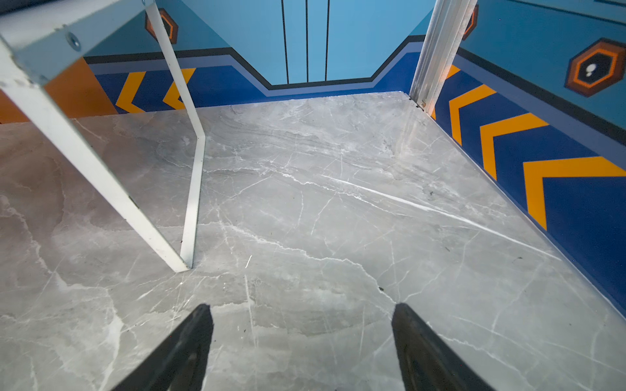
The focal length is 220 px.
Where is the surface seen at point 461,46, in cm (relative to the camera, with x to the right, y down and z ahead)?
(25.8, -22.1, 36.3)

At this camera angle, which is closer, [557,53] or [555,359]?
[555,359]

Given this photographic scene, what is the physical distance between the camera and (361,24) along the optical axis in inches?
14.60

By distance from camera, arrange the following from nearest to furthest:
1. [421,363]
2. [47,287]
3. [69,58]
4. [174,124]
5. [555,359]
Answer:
[421,363] < [69,58] < [555,359] < [47,287] < [174,124]

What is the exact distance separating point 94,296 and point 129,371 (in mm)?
73

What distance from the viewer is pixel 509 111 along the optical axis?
296mm

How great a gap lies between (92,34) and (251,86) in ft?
1.017

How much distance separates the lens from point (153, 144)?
321mm

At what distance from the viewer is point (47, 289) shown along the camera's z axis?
0.612 ft

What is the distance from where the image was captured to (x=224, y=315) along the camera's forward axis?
0.171 metres

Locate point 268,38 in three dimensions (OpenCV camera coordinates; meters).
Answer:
(-0.061, -0.235, 0.367)

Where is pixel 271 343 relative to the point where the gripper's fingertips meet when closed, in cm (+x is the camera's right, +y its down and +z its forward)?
(-2.3, 5.4, 6.4)

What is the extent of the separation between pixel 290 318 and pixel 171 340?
0.114 m

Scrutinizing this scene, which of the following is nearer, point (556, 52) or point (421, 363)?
point (421, 363)

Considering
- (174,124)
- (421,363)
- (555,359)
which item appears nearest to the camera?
(421,363)

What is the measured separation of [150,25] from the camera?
0.335m

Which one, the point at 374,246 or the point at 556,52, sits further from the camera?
the point at 556,52

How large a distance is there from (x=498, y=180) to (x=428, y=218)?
7.37 inches

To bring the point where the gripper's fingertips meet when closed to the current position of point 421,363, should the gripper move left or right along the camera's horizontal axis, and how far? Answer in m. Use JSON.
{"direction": "right", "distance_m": 0.041}

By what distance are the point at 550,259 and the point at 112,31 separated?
0.377 meters

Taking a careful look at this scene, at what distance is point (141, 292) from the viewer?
183mm

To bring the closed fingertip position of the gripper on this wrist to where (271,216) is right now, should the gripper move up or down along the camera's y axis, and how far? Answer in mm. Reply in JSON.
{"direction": "up", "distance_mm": 24}

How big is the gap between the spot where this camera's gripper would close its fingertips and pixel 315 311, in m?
0.087

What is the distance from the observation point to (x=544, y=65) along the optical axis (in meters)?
0.253

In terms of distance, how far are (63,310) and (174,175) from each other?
150mm

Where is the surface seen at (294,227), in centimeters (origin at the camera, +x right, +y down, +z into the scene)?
(-1.1, 3.6, 22.3)

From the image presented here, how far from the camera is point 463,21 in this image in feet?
1.131
